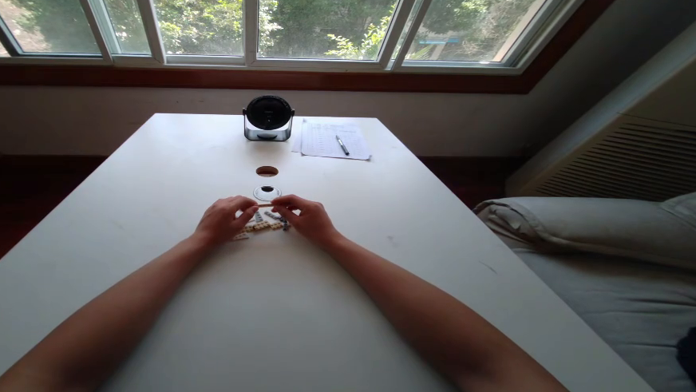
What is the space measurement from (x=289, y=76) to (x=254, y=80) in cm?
21.1

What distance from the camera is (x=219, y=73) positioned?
1107mm

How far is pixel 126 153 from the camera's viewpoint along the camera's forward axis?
1.875ft

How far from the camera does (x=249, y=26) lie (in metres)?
0.896

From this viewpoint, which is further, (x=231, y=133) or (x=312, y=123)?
(x=312, y=123)

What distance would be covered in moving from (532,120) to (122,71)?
263.4 centimetres

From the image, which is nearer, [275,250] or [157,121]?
[275,250]

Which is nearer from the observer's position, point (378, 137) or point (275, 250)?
point (275, 250)

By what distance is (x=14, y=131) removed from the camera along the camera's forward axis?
0.973 m

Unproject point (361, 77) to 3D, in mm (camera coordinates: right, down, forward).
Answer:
(87, -892, 1400)

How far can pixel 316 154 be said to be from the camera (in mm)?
754

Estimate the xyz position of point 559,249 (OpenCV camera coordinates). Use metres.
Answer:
(0.683, 0.221, 1.220)

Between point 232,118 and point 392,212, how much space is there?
2.401 ft

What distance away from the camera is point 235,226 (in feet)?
1.374

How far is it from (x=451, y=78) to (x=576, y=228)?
1124mm

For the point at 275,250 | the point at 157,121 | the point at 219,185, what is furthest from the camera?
the point at 157,121

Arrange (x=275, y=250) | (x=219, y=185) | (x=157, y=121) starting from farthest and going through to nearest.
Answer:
(x=157, y=121)
(x=219, y=185)
(x=275, y=250)

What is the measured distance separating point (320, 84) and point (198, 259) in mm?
1469

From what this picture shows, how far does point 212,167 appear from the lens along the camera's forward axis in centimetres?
61.7

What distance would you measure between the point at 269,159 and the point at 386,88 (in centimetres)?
128.3

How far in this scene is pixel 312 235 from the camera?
1.501 ft

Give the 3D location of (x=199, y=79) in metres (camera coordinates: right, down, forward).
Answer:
(-0.822, -0.879, 1.142)

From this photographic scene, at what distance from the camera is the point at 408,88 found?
1.640 meters
